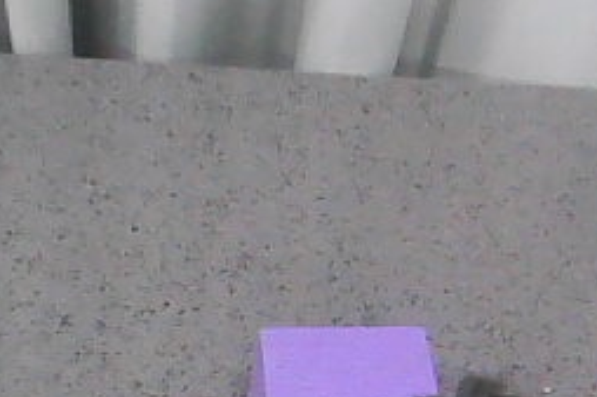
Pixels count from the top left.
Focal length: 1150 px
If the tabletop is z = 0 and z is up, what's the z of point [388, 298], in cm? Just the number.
0.0
